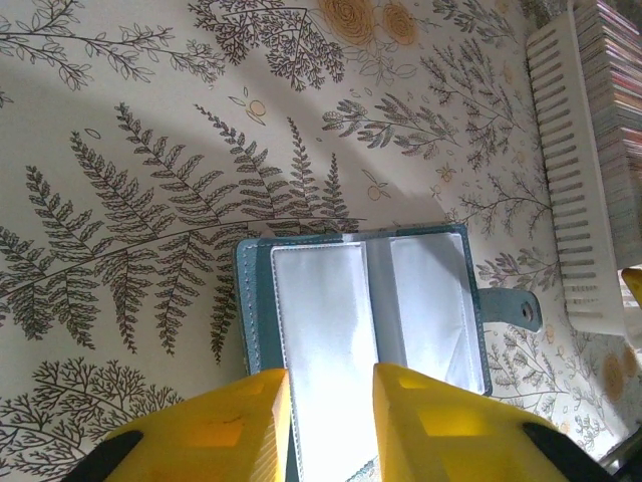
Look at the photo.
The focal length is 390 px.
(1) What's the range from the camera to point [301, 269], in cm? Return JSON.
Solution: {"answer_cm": 15}
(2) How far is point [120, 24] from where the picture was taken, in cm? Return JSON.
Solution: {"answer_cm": 15}
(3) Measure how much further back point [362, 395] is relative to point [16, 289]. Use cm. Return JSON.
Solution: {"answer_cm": 5}
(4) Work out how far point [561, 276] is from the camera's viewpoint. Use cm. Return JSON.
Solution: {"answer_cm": 31}
